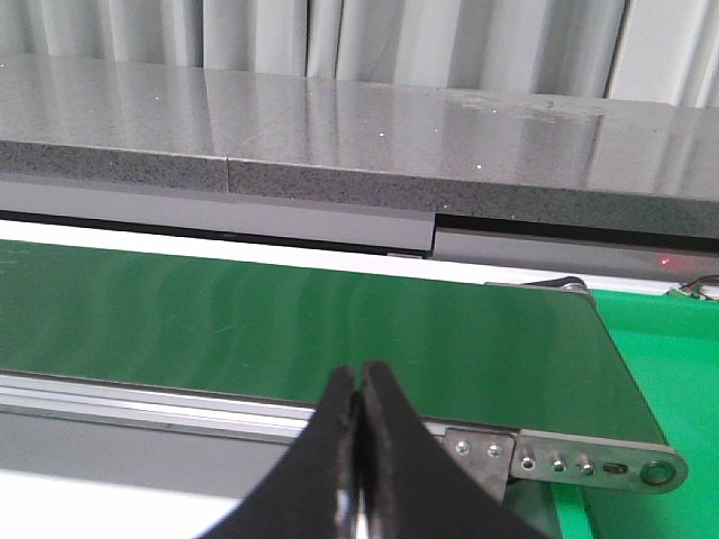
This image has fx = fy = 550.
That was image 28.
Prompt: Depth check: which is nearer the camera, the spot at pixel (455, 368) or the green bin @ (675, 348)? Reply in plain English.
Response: The spot at pixel (455, 368) is closest.

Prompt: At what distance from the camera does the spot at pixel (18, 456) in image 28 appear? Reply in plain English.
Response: Its depth is about 0.326 m.

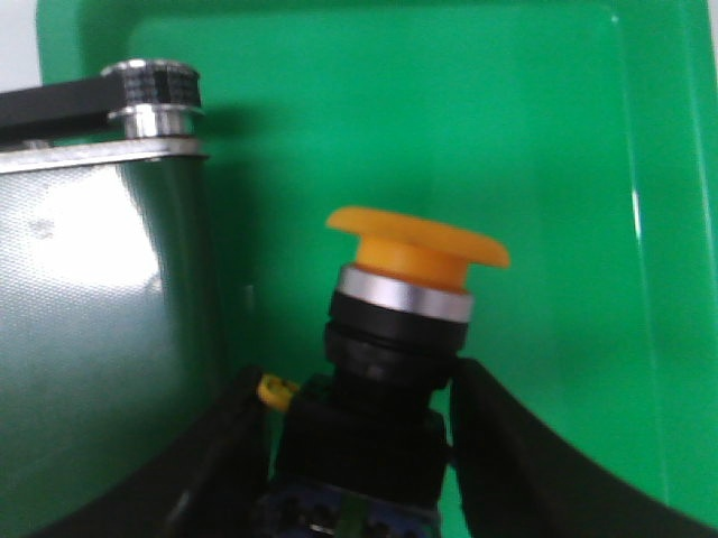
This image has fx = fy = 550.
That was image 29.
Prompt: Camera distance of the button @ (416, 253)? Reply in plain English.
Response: It's 0.107 m away.

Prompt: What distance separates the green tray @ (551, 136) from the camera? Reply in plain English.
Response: Close to 0.256 m.

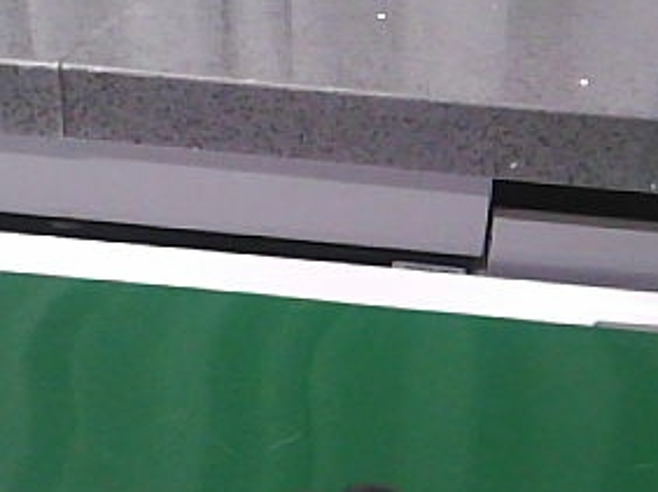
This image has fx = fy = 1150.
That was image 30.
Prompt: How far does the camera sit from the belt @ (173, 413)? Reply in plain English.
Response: It's roughly 0.343 m from the lens.

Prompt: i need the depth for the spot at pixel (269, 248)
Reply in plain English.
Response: The spot at pixel (269, 248) sits about 0.618 m away.

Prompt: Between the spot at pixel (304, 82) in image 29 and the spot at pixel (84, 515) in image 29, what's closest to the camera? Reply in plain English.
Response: The spot at pixel (84, 515) in image 29, it seems.

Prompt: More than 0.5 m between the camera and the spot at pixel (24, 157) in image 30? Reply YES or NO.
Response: YES

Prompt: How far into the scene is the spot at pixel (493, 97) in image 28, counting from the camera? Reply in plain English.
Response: I'd estimate 1.019 m.

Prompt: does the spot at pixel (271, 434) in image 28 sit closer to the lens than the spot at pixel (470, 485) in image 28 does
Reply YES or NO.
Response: NO

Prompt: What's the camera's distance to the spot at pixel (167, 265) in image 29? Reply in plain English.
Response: I'd estimate 0.162 m.

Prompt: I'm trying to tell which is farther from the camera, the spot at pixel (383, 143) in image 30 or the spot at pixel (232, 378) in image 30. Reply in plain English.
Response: The spot at pixel (383, 143) in image 30 is deeper.

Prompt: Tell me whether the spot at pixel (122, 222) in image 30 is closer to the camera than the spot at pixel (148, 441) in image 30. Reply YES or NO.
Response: NO

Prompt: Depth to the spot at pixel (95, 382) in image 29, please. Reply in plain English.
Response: Close to 0.159 m.

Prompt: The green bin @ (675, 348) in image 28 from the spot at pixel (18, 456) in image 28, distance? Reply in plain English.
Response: approx 0.489 m

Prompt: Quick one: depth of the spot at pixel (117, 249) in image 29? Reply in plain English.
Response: The camera is 0.159 m from the spot at pixel (117, 249) in image 29.

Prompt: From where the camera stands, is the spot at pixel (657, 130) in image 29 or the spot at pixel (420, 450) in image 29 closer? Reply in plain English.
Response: The spot at pixel (420, 450) in image 29, it seems.

